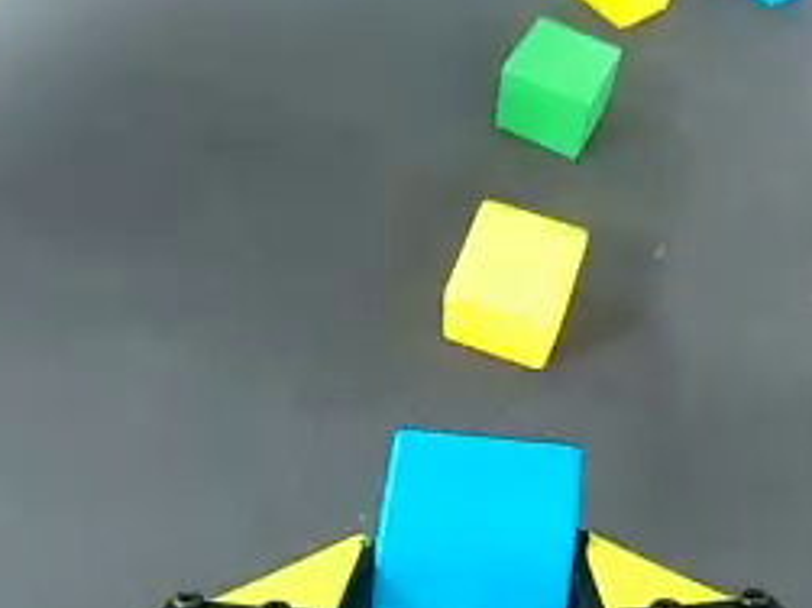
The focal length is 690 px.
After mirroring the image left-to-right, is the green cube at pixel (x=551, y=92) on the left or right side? left
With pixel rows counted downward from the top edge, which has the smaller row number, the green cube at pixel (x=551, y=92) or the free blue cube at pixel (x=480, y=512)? the green cube
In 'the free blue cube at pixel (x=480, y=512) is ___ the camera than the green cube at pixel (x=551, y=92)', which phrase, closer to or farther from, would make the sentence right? closer to
